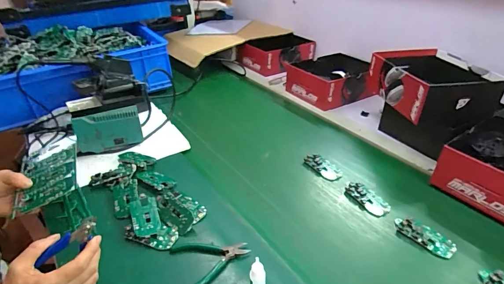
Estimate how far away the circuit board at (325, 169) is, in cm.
70.8
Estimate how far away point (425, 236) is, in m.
0.543
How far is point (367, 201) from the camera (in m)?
0.620
